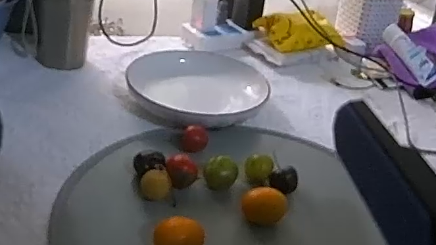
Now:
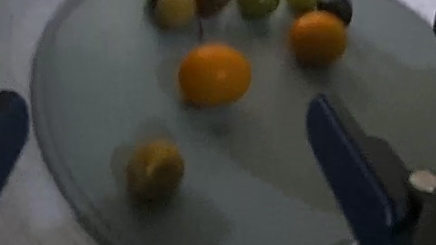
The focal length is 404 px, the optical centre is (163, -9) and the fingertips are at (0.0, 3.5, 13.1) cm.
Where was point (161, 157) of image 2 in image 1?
out of view
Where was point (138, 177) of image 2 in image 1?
out of view
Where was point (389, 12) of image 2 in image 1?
[336, 172]
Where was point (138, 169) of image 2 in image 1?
out of view
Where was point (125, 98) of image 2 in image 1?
out of view
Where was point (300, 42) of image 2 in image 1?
[249, 210]
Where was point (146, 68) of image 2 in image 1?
[132, 229]
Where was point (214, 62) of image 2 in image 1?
[177, 229]
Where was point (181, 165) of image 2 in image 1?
out of view
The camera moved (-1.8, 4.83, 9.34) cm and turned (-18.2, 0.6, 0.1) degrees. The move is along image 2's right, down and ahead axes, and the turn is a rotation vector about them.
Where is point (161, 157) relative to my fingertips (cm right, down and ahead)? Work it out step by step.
Same point in image 1: out of view, so can't triangulate
Estimated depth ≈ 15.2 cm
Right of the camera ≈ -0.1 cm
Down from the camera ≈ 6.7 cm
From the fingertips = (right, down, depth) - fingertips = (-0.1, 6.7, 15.2) - (0.0, 3.5, 13.1) = (-0.1, 3.2, 2.1) cm
Between the fingers? no
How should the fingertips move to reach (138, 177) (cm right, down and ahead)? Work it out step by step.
Same point in image 1: out of view, so can't triangulate
Estimated depth ≈ 15.0 cm
Right of the camera ≈ -1.0 cm
Down from the camera ≈ 7.5 cm
From the fingertips = (right, down, depth) - fingertips = (-1.0, 7.5, 15.0) - (0.0, 3.5, 13.1) = (-1.0, 4.0, 1.9) cm
Between the fingers? no
